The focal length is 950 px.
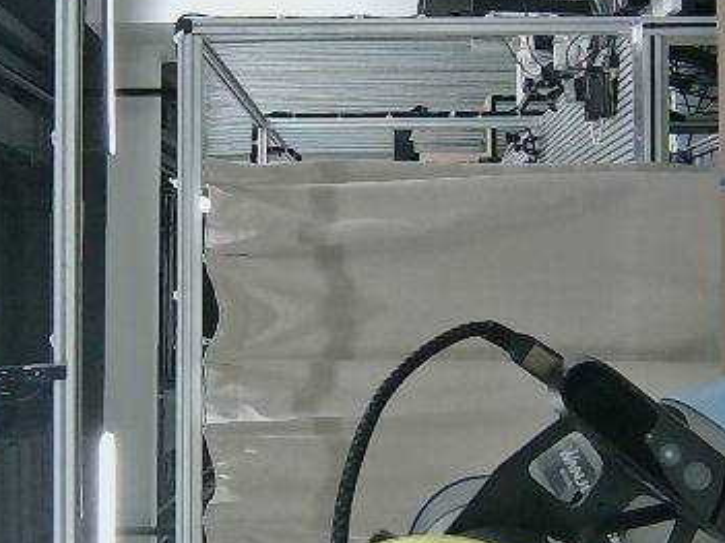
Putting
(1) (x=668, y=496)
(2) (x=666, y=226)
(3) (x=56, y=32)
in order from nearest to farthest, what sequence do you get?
(1) (x=668, y=496) < (3) (x=56, y=32) < (2) (x=666, y=226)

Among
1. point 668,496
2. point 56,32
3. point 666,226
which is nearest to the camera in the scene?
point 668,496

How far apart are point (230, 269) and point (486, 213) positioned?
526 mm

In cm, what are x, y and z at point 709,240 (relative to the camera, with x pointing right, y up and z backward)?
(68.2, 6.1, -187.1)

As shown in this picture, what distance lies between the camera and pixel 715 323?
187.8cm

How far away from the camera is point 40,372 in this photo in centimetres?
131.4

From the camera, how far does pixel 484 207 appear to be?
1879 mm

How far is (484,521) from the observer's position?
13.80 inches

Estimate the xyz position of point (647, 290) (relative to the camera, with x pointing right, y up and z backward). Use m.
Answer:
(0.562, -0.037, -1.880)

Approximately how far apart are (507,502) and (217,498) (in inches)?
66.21

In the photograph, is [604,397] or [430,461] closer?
[604,397]

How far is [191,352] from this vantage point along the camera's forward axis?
1.90 meters

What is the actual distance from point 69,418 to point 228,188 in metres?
0.73

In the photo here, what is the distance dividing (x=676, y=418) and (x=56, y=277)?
1123mm

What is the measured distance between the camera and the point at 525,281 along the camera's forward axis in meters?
1.89

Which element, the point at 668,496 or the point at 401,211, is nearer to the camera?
the point at 668,496

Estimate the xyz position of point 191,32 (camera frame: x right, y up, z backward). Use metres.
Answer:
(-0.354, 0.495, -1.972)

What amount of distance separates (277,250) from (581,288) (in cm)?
60.8

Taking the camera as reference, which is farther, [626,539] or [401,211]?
[401,211]

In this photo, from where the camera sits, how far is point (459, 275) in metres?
1.90

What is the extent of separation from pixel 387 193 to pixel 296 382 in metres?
0.42

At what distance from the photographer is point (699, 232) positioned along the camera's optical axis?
1.87 metres

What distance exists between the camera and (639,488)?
34.7cm
